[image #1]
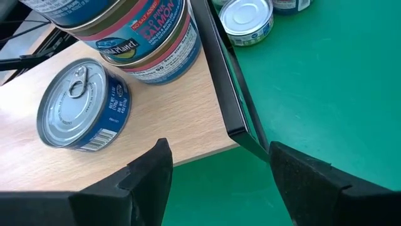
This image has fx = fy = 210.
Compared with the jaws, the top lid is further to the left in the image.
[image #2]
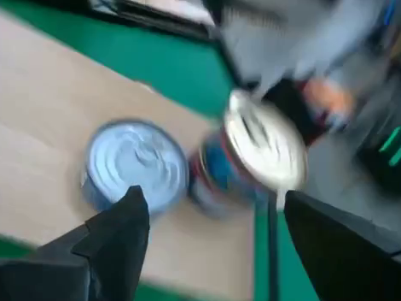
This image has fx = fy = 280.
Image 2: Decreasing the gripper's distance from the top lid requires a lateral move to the right.
